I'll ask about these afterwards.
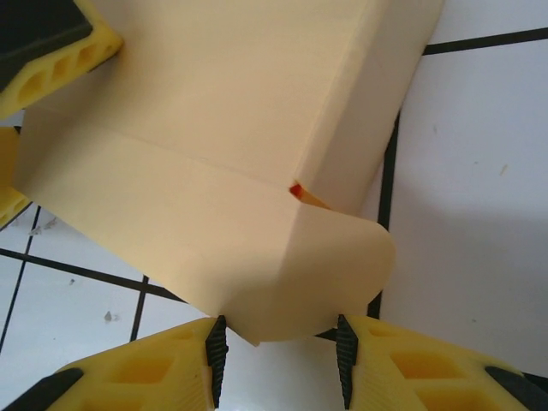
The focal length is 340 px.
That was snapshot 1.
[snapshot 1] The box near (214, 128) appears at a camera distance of 9.8 centimeters.
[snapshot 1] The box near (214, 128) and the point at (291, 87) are 2.5 centimeters apart.
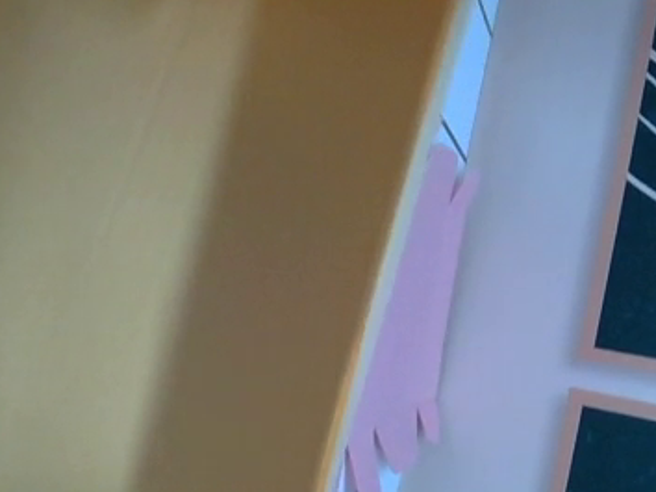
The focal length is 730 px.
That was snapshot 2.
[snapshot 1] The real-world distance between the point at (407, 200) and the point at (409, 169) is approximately 1.1 centimeters.
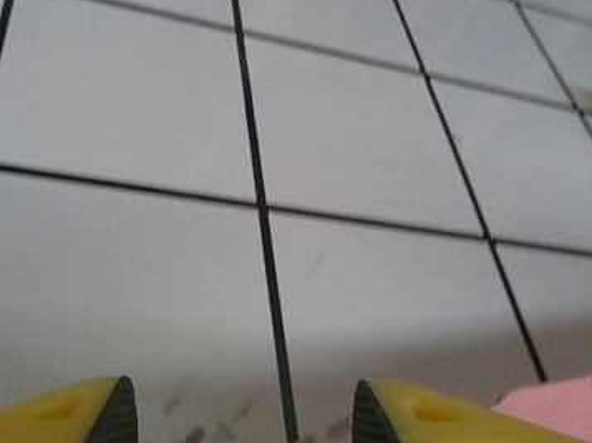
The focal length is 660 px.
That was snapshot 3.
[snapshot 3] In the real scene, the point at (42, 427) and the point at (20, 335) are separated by 11.0 centimeters, point to point.
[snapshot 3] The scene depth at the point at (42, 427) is 7.4 centimeters.
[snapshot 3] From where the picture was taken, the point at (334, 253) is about 23.8 centimeters away.
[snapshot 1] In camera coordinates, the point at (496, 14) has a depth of 10.9 centimeters.
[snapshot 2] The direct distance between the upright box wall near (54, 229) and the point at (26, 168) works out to 1.4 centimeters.
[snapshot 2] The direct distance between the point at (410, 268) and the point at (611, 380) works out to 18.8 centimeters.
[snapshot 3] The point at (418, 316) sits 23.7 centimeters from the camera.
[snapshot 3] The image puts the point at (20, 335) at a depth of 17.4 centimeters.
